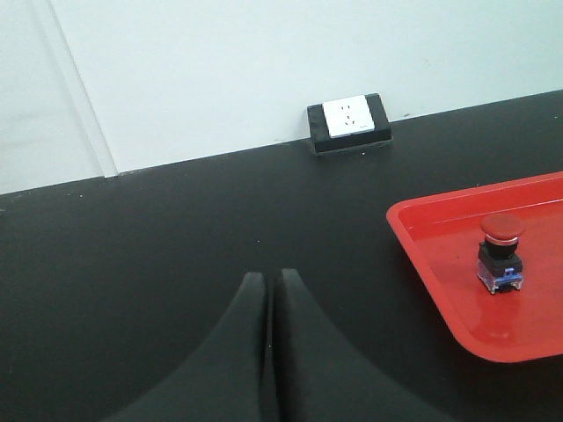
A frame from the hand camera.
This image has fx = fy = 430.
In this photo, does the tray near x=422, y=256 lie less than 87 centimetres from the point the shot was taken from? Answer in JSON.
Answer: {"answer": true}
